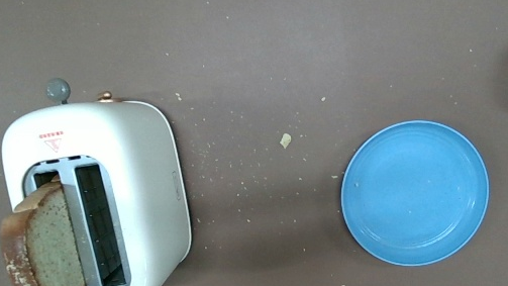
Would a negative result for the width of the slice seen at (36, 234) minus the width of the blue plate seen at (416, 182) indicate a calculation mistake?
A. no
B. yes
A

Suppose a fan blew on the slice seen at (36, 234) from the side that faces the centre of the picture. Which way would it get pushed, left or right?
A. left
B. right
A

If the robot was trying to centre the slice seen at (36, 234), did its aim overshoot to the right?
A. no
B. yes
B

